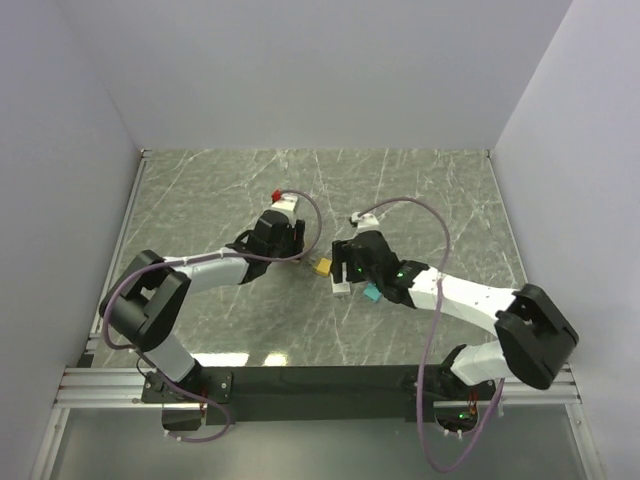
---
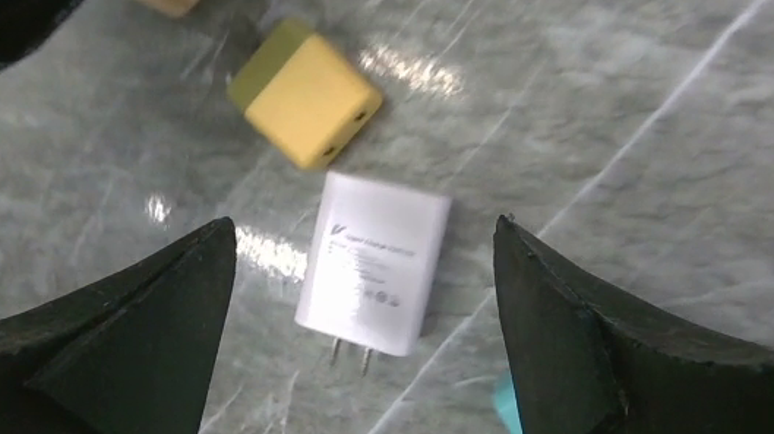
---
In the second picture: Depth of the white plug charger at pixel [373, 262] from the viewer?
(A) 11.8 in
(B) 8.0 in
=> B
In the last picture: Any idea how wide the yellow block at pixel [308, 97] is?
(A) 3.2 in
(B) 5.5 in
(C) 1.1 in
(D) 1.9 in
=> D
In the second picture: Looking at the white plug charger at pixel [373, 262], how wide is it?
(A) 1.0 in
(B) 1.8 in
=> B
